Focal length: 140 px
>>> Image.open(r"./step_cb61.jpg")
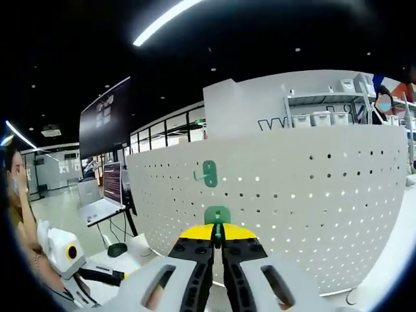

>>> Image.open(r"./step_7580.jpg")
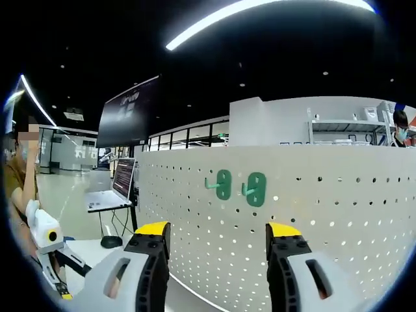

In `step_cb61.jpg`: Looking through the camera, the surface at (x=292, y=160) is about 16.0 cm away.
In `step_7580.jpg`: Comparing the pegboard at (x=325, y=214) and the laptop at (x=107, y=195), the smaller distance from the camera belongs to the pegboard.
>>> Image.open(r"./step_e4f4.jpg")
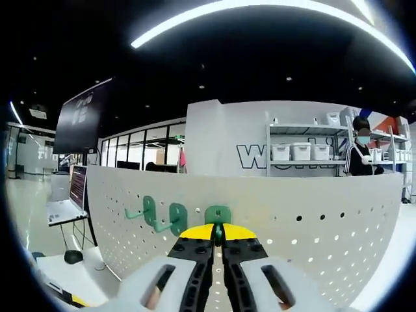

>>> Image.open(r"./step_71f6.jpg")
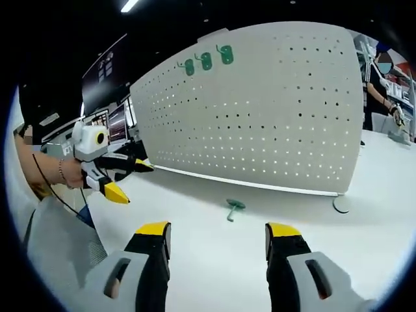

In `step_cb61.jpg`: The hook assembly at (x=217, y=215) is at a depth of 12.0 cm.
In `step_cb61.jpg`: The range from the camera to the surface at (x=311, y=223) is 14.9 cm.
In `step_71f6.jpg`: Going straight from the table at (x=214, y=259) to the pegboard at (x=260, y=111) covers 28.2 cm.
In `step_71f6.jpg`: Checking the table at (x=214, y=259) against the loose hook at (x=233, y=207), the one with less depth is the table.
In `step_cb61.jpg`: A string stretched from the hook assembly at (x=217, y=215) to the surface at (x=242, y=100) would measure 278.6 cm.
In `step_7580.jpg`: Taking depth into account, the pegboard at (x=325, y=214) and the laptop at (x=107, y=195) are 99.0 cm apart.
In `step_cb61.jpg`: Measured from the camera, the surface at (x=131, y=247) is 40.6 cm away.
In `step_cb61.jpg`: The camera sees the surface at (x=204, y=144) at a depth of 22.5 cm.
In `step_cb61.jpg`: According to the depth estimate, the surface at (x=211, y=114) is 286.3 cm from the camera.
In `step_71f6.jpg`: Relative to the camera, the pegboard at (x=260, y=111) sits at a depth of 25.1 cm.
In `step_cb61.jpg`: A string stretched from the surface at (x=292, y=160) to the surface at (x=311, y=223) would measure 10.0 cm.
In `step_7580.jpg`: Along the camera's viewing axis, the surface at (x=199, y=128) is 415.5 cm out.
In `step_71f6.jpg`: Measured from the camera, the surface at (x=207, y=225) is 25.3 cm away.
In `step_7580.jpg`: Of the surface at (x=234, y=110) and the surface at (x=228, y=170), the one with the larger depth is the surface at (x=234, y=110).
